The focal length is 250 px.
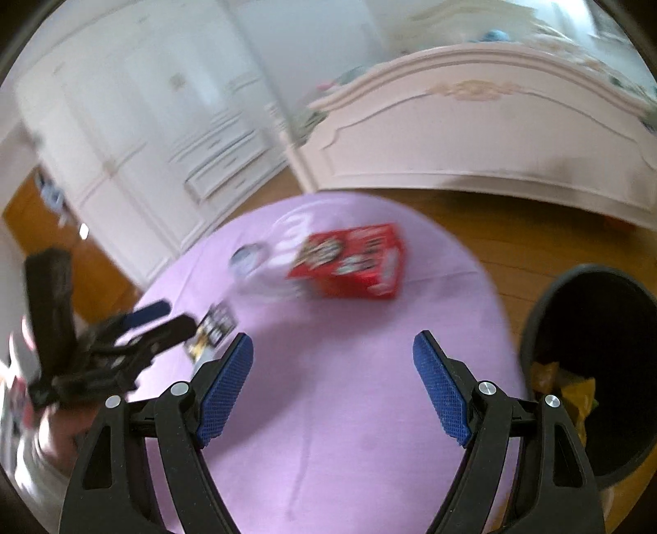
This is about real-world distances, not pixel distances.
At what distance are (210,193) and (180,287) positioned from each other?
1.958 meters

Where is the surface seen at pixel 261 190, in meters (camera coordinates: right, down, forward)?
(-0.658, -0.817, 2.333)

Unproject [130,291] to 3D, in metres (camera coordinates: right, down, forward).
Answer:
(-2.156, 0.181, 2.141)

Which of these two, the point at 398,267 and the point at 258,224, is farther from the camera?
the point at 258,224

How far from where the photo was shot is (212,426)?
0.066 meters

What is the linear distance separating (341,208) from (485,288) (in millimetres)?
192

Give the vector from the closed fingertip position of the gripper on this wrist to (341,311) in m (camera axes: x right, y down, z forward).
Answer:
(0.009, -0.007, 0.071)

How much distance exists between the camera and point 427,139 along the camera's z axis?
31.88 inches

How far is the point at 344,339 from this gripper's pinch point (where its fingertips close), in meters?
0.056

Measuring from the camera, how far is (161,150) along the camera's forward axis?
1572 mm

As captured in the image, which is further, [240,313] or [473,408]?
[240,313]

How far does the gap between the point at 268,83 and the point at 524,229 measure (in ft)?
8.804

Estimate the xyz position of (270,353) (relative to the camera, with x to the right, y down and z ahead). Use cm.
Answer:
(-4.9, 6.7, 20.3)

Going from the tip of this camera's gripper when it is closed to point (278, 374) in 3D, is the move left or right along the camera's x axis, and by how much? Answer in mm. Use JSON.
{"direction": "left", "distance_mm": 40}

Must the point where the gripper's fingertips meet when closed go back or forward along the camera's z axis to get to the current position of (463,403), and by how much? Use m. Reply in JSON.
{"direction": "back", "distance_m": 0.065}

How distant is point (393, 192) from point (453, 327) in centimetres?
133.0

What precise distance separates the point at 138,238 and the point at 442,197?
7.095ft

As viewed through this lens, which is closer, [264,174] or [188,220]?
[188,220]

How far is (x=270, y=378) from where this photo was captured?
0.608ft

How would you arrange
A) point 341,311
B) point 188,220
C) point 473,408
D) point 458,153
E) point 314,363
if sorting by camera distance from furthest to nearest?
point 188,220, point 458,153, point 341,311, point 314,363, point 473,408

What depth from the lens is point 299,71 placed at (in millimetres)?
2095

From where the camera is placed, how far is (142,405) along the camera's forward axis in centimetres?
6.2

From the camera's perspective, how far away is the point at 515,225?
83.7 centimetres

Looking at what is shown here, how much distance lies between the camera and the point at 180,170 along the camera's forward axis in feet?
5.739

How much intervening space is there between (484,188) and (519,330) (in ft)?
1.803

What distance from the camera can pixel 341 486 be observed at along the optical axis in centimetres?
10.9

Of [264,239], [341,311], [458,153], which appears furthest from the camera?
[458,153]
